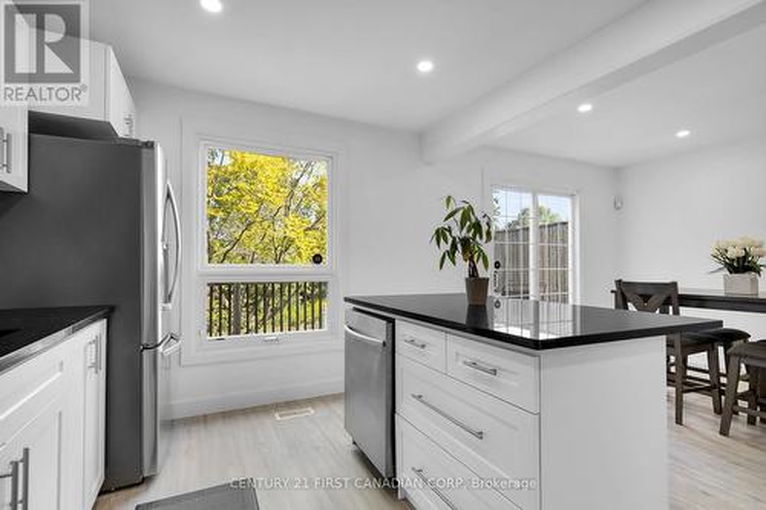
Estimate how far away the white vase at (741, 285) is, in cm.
292.8
